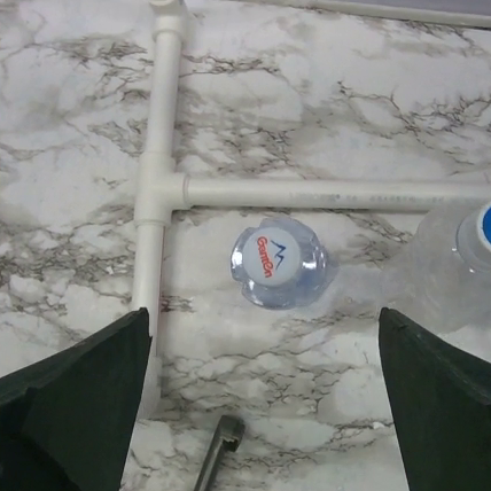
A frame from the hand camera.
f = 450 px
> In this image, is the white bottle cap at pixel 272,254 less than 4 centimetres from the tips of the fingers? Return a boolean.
False
